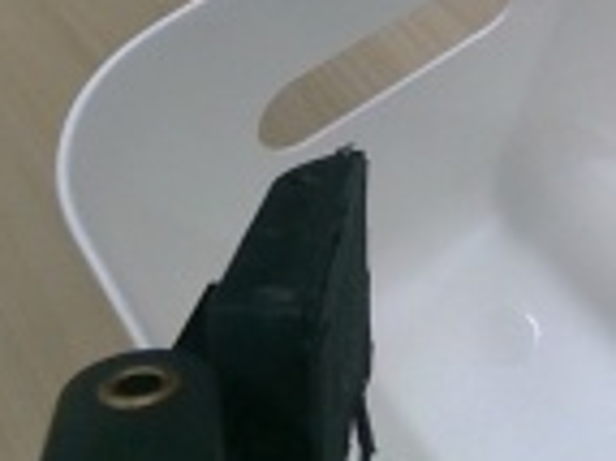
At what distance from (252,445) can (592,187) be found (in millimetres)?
263

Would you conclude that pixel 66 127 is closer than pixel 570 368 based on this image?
Yes

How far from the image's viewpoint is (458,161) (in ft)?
0.969

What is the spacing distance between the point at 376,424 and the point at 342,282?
219 mm

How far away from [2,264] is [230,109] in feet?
0.531

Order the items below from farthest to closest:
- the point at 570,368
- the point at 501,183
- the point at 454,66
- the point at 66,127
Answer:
the point at 501,183 → the point at 570,368 → the point at 454,66 → the point at 66,127

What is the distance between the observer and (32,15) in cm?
41.2

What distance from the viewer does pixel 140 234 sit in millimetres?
209

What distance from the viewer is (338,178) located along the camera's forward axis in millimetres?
94

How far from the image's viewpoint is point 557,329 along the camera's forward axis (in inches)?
11.77

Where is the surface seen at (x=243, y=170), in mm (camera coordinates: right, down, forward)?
(-15, -15, 238)

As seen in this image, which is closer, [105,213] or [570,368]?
[105,213]

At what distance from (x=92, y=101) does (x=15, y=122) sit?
20.9 centimetres

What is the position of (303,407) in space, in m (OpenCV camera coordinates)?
(0.000, 0.013, 0.074)

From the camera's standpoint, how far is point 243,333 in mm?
73

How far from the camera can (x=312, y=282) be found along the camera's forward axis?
76mm

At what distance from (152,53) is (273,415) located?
0.432 ft

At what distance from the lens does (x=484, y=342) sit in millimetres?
301

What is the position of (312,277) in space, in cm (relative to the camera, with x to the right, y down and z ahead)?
(0.1, 0.4, 7.6)

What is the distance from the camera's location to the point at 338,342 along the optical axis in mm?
81

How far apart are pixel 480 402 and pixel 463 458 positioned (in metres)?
0.018

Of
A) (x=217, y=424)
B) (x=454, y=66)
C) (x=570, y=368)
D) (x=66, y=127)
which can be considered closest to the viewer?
(x=217, y=424)

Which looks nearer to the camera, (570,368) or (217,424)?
(217,424)
